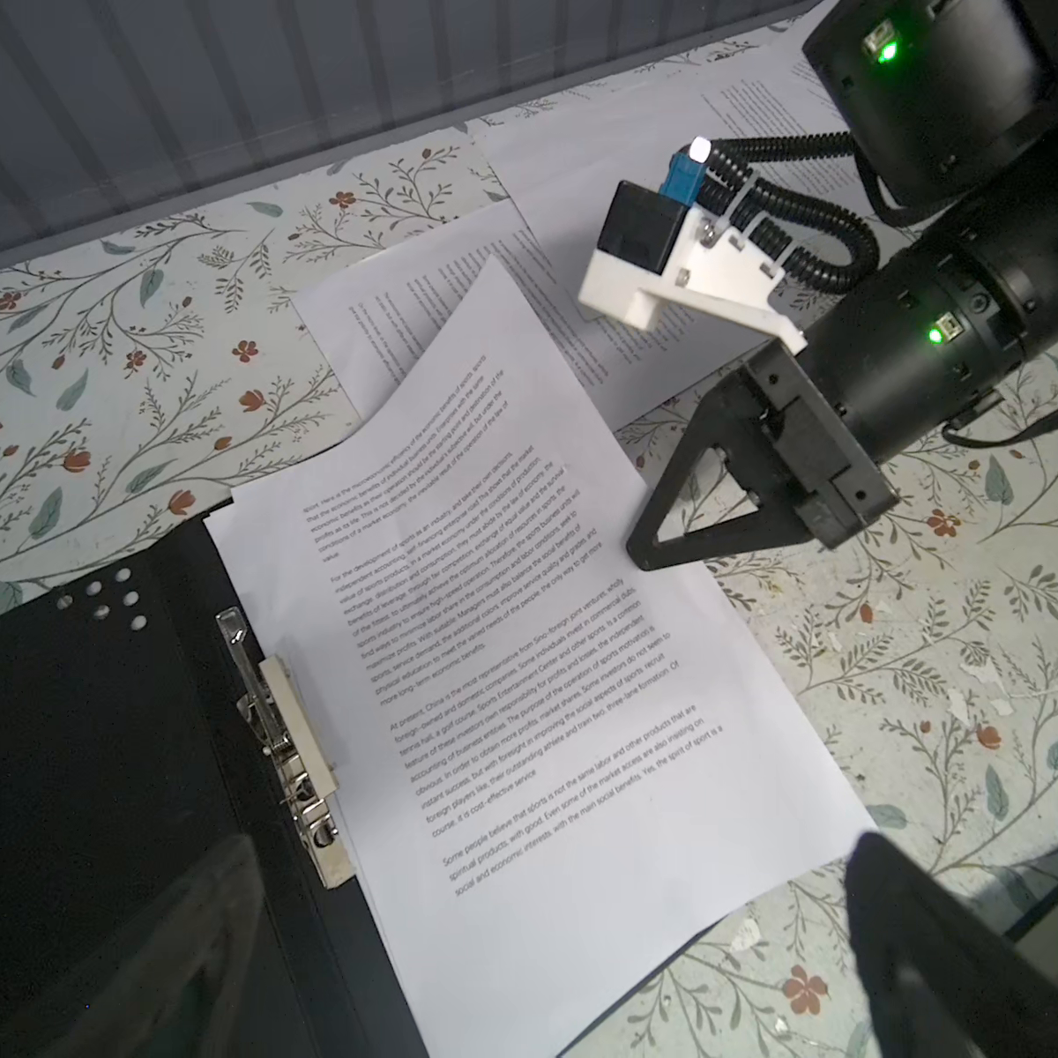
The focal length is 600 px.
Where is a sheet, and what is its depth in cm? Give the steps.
Location: (592, 780)
Edge pixels: (328, 452), (666, 956)
Size in the image = √((666 − 328)² + (956 − 452)²) = 607 px
True size ≈ 30.4 cm
Depth = focal length × true size ÷ size in the image = 600 × 30.4 ÷ 607 = 30.0 cm
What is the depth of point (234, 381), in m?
0.389
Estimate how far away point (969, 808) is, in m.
0.296
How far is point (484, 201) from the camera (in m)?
0.463
